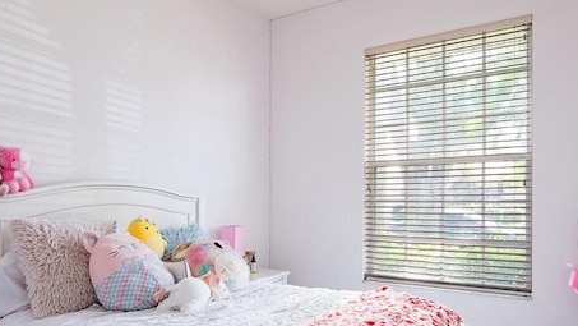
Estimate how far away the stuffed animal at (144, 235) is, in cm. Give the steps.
Edge pixels: (129, 222), (166, 250)
Real size ≈ 25.7 cm
Size in the image = √((166 - 129)² + (250 - 222)²) = 46 px
Focal length ≈ 450 px
Distance from the camera = focal length · real size / size in the image = 450 · 25.7 / 46 = 251.4 cm
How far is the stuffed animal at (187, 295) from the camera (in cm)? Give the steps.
Edge pixels: (159, 302), (210, 302)
Real size ≈ 23.1 cm
Size in the image = 210 - 159 = 51 px
Distance from the camera = focal length · real size / size in the image = 450 · 23.1 / 51 = 203.8 cm
